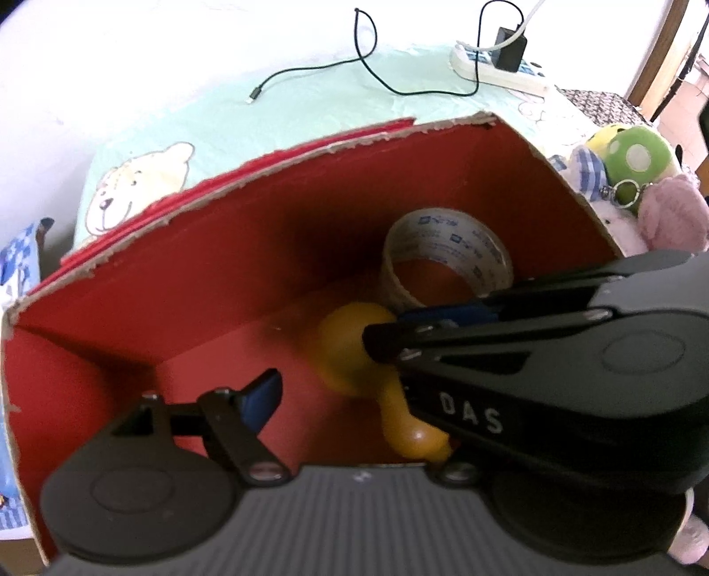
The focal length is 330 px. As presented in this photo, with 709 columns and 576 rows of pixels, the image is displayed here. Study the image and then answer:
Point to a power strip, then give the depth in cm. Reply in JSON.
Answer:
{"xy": [496, 71], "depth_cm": 38.6}

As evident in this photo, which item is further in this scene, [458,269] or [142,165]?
[142,165]

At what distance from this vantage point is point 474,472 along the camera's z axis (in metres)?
0.058

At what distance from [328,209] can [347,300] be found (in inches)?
3.47

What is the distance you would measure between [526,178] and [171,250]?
183mm

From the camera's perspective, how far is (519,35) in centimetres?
29.1

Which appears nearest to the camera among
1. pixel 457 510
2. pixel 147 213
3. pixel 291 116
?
pixel 457 510

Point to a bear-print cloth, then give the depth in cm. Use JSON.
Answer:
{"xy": [133, 191], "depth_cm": 29.0}

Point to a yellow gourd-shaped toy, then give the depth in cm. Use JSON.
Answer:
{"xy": [350, 355], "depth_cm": 16.7}

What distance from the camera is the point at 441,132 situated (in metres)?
0.152

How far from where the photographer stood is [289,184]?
0.139 m

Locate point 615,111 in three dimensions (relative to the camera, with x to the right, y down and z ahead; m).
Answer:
(0.803, -0.582, 0.699)

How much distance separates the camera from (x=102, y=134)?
32.7 centimetres

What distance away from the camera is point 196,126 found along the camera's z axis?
1.121 ft

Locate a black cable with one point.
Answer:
(368, 67)

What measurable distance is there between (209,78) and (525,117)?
17.90 inches

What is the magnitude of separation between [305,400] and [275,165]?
0.486 ft

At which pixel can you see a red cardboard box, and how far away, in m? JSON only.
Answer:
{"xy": [266, 266], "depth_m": 0.182}

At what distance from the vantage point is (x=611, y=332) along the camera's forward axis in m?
0.056

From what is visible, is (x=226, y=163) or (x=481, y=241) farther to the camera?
(x=226, y=163)

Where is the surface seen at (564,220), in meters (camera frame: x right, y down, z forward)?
(0.102, -0.038, 0.144)

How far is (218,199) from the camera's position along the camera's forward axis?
0.124 m
